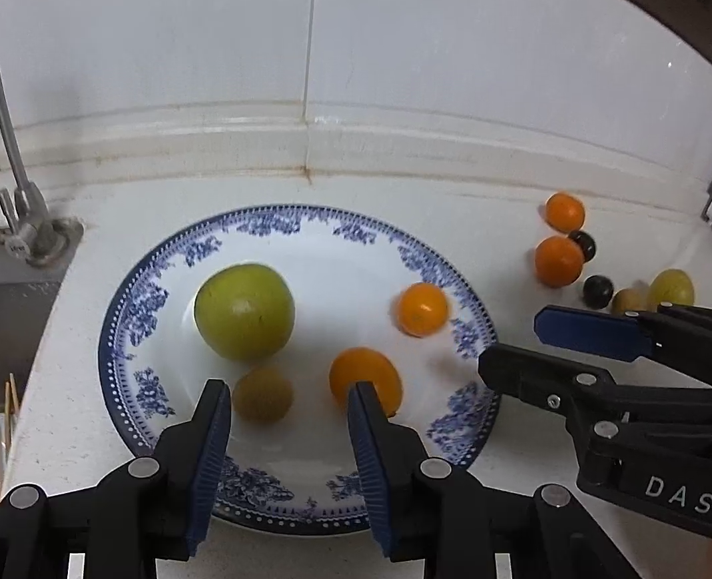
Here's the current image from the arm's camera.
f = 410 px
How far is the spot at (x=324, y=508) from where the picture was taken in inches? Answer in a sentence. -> I'd say 5.9 inches.
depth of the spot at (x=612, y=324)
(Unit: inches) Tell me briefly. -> About 6.0 inches from the camera.
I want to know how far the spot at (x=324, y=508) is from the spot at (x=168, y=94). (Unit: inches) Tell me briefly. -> approx 12.5 inches
